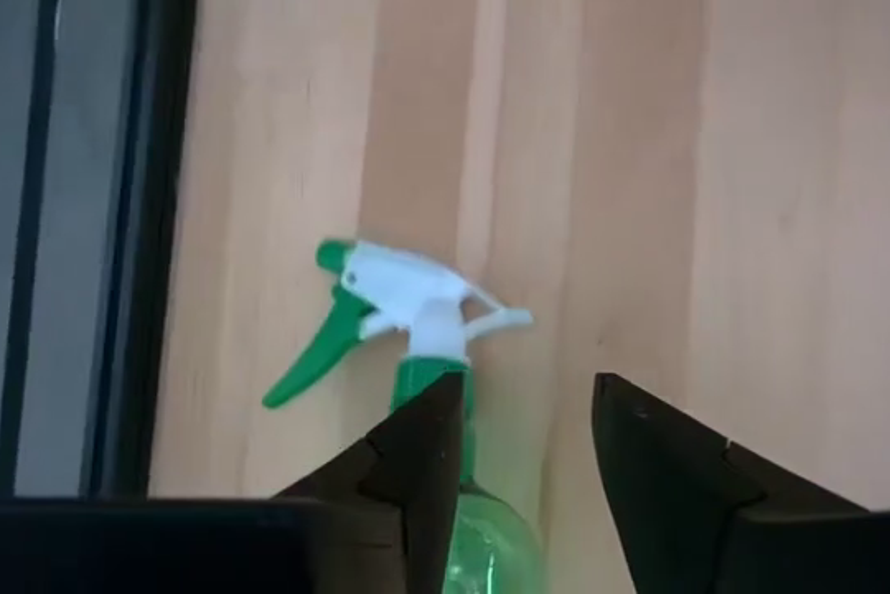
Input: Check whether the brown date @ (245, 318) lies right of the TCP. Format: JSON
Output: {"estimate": null}
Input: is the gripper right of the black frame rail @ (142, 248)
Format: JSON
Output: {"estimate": true}
